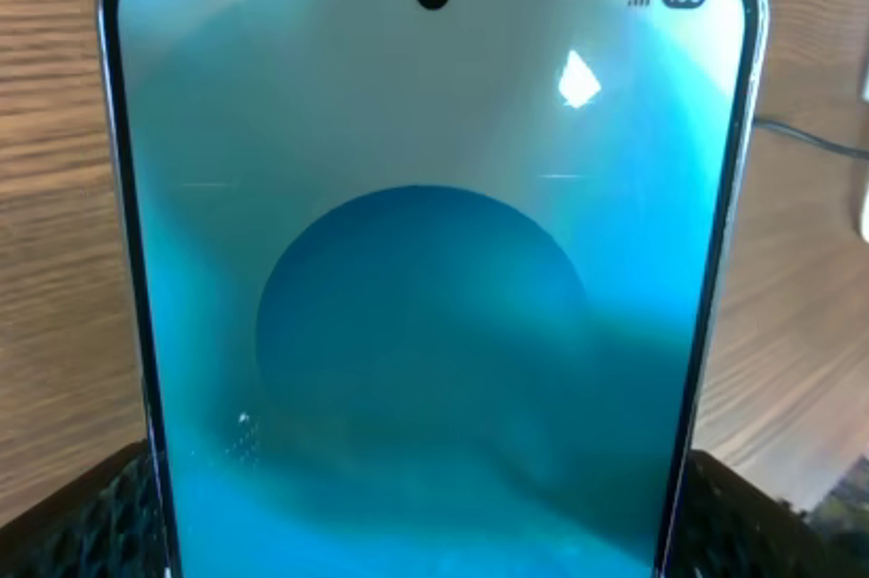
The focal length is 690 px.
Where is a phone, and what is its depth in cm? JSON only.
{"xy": [429, 114], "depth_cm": 7.3}
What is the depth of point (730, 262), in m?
0.345
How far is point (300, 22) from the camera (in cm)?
6.9
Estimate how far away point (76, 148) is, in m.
0.135
